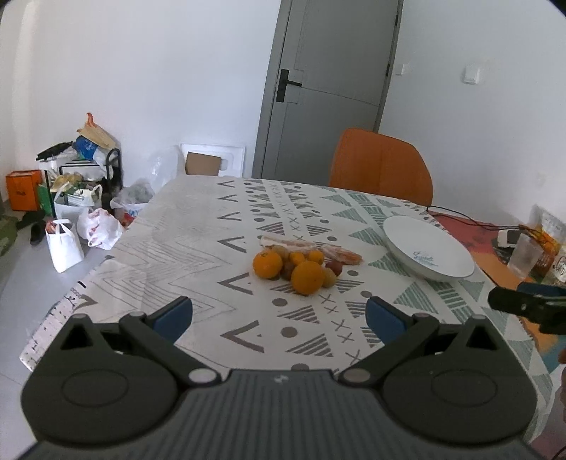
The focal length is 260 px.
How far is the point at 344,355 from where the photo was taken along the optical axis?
0.841ft

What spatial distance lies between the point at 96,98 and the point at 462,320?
7.280 ft

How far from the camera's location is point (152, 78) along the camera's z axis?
138.9 cm

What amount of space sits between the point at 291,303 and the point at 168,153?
1562 millimetres

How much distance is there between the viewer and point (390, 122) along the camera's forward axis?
1637 mm

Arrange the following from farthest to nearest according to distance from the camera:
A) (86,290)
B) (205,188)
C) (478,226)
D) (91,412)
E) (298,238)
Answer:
(478,226) → (205,188) → (298,238) → (86,290) → (91,412)

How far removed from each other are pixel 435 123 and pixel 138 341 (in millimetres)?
1599

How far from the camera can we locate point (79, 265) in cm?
121.4

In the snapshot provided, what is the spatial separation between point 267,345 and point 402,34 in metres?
2.143

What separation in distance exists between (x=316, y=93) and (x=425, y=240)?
149.6 cm

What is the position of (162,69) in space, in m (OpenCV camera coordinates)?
(-0.792, -1.121, 1.371)

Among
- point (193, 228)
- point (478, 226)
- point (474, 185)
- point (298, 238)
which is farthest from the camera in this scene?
point (474, 185)

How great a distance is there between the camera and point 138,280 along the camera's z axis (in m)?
0.295

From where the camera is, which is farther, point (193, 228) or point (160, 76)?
point (160, 76)

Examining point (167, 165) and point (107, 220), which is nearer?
point (107, 220)

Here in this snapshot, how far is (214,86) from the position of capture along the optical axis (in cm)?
150.9

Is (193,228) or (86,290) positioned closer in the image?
(86,290)

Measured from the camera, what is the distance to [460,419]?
0.119 ft

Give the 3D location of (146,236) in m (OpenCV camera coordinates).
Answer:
(-0.210, 0.000, 0.373)

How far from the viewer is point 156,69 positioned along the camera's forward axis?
4.467 ft

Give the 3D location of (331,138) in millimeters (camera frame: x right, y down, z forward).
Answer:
(371, -712, 1800)

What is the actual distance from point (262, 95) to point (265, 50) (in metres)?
0.332

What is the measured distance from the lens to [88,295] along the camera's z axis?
0.249 meters
